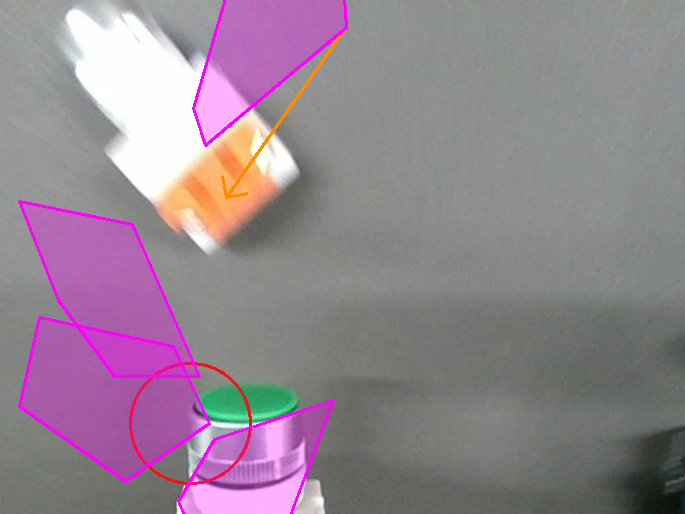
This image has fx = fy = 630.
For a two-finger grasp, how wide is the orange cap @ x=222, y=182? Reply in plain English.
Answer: From the image, the width of the orange cap @ x=222, y=182 is estimated at 2.0 cm.
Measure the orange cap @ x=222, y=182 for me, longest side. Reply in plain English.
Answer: The object referred to as the orange cap @ x=222, y=182 is roughly 3.4 cm long.
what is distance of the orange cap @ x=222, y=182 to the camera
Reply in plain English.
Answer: Measured from the camera, the orange cap @ x=222, y=182 is 16.8 cm away.
